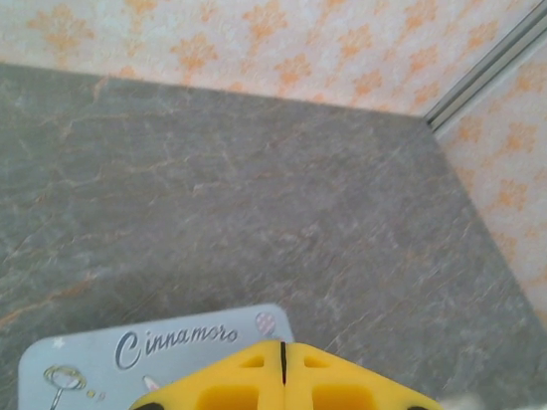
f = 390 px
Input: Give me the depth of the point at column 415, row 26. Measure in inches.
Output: It's roughly 21.8 inches from the lens.
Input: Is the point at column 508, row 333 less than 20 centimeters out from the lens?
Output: nope
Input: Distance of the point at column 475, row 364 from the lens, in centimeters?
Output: Around 45.9 centimeters.
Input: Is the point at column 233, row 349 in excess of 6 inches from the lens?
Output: yep
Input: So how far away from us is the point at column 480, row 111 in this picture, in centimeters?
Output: Somewhere near 69.5 centimeters.
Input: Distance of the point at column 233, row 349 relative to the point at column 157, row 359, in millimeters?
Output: Roughly 51 millimeters.
